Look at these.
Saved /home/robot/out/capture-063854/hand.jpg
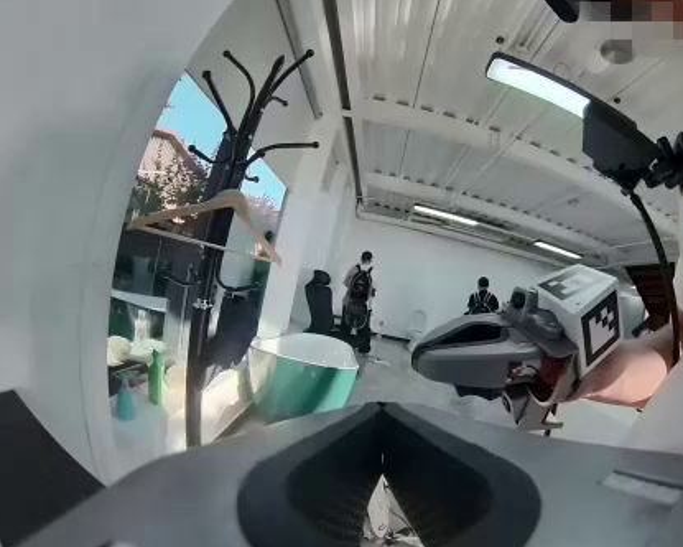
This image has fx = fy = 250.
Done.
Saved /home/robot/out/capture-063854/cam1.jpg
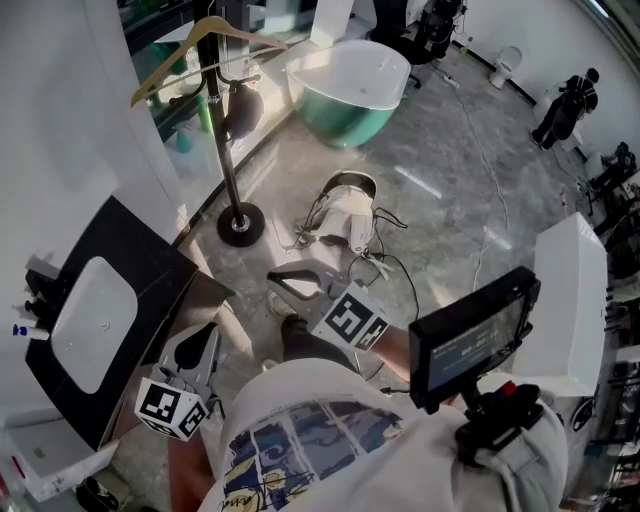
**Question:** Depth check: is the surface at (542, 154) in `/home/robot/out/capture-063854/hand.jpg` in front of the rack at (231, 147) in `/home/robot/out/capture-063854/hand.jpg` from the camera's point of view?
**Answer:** no

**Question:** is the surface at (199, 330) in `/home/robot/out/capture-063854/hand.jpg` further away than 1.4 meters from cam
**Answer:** no

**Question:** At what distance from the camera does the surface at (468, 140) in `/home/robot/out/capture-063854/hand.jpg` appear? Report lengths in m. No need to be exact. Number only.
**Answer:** 2.1

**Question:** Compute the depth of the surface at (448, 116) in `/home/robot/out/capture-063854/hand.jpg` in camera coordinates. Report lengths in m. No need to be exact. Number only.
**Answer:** 2.1

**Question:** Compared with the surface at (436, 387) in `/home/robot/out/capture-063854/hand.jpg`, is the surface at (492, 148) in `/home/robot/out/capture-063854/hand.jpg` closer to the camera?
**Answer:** yes

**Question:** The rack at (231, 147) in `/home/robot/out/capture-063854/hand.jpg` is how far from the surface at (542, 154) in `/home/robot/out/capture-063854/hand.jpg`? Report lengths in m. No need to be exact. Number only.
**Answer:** 2.8

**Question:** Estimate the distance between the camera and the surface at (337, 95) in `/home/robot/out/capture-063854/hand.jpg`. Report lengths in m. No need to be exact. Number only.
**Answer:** 2.1

